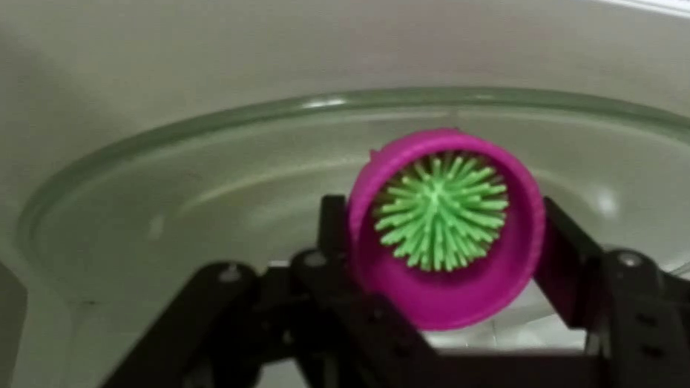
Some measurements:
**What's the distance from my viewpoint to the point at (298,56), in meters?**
0.169

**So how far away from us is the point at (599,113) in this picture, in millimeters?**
179

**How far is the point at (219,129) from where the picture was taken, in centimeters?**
17.4

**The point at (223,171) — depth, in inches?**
8.3

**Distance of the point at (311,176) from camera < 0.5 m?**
yes

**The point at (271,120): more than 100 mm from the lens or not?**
yes

